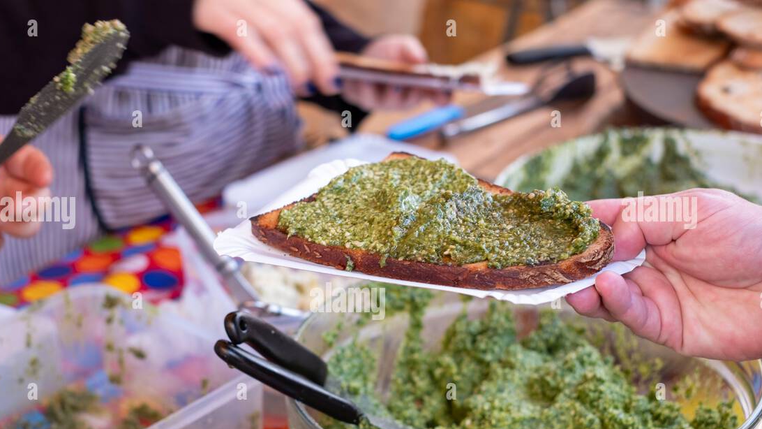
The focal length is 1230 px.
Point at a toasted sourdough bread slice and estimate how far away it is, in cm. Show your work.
Position in the image: (438, 272)
Edges: (253, 235), (599, 270)
Span in pixels = sqrt((599 - 253)^2 + (270 - 235)^2) = 348 px
Real span: about 17.7 cm
Distance = focal length * real span / span in pixels = 1230 * 17.7 / 348 = 62.6 cm
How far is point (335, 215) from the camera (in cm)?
66.7
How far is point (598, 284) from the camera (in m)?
0.633
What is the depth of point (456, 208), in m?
0.647
